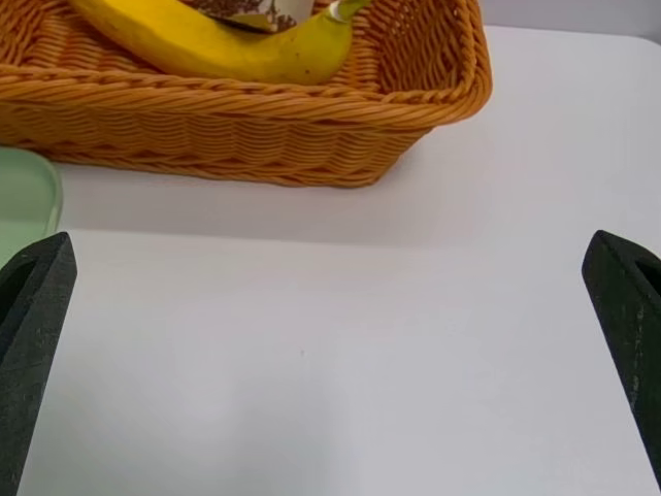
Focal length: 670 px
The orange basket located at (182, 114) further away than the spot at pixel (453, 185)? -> nope
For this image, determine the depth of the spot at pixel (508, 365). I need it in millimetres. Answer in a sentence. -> From the lens, the spot at pixel (508, 365) is about 334 millimetres away.
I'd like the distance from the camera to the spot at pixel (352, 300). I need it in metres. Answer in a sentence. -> The spot at pixel (352, 300) is at a depth of 0.345 metres.
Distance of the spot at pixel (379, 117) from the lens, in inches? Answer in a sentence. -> In camera coordinates, the spot at pixel (379, 117) has a depth of 12.1 inches.
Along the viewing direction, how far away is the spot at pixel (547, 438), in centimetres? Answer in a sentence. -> Looking through the camera, the spot at pixel (547, 438) is about 31.2 centimetres away.
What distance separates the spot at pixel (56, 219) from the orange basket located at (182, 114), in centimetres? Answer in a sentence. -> The vector from the spot at pixel (56, 219) to the orange basket located at (182, 114) has a length of 9.1 centimetres.
